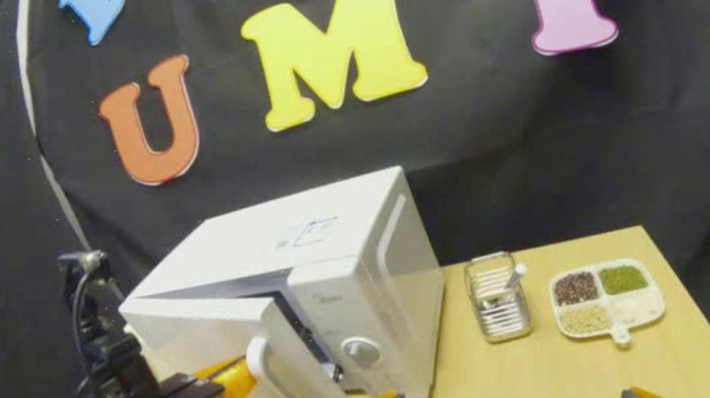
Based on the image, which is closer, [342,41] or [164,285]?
[164,285]

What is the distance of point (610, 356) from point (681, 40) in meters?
0.69

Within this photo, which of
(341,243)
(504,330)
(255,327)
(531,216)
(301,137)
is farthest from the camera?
(301,137)

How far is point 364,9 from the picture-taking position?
2.601 feet

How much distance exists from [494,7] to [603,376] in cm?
74.0

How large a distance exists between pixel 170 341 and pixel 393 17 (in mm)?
749

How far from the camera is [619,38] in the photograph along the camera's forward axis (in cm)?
62.9

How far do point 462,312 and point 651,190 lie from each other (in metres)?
0.50

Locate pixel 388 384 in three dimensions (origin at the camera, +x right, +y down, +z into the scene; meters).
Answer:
(0.029, 0.261, 0.481)

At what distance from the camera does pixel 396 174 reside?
656mm

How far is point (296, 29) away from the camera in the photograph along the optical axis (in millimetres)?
845

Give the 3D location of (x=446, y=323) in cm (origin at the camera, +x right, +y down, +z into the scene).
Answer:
(14.2, 22.9, 64.0)

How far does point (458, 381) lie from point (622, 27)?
76.7 centimetres

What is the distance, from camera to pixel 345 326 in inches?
17.63

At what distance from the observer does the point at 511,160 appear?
2.584 feet

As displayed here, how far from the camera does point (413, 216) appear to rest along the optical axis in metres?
0.66

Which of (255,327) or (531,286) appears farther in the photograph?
(531,286)

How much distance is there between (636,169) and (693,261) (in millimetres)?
319

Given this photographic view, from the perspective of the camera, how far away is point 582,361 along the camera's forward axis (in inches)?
17.41

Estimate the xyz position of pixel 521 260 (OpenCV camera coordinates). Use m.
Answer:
(0.306, 0.129, 0.722)

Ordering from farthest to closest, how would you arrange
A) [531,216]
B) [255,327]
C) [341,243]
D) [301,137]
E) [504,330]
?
[301,137]
[531,216]
[504,330]
[341,243]
[255,327]

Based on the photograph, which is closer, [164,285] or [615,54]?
[164,285]

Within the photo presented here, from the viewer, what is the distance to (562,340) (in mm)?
493
